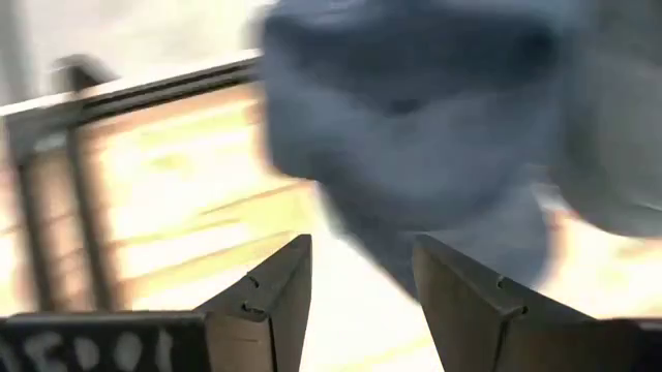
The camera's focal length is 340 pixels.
Give the straight-line distance between the grey cap at column 412, row 83 and the tool tip.
186 mm
